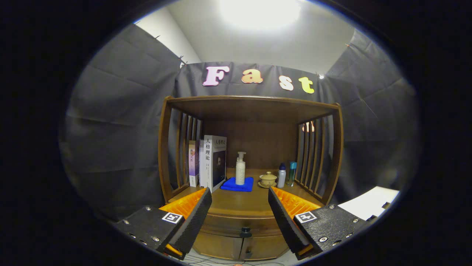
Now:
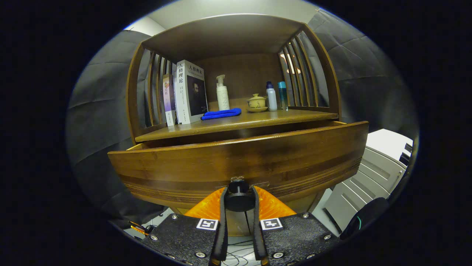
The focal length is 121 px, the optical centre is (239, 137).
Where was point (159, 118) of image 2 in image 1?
[183, 178]
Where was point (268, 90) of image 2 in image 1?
[280, 171]
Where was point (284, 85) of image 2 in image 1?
[295, 165]
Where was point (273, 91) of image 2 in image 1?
[284, 172]
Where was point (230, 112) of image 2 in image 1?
[244, 188]
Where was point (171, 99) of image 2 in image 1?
[195, 166]
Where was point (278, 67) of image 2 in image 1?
[295, 138]
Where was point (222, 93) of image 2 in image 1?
[240, 169]
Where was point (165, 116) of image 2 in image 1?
[189, 179]
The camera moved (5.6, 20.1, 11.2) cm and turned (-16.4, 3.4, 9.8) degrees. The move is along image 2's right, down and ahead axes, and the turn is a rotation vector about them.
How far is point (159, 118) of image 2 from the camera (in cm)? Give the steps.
Match in image 1: (183, 178)
Lens distortion: too large to triangulate
Depth by eye ~ 36.3 cm
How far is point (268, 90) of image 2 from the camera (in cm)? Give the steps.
Match in image 1: (280, 171)
Lens distortion: too large to triangulate
Depth by eye ~ 42.9 cm
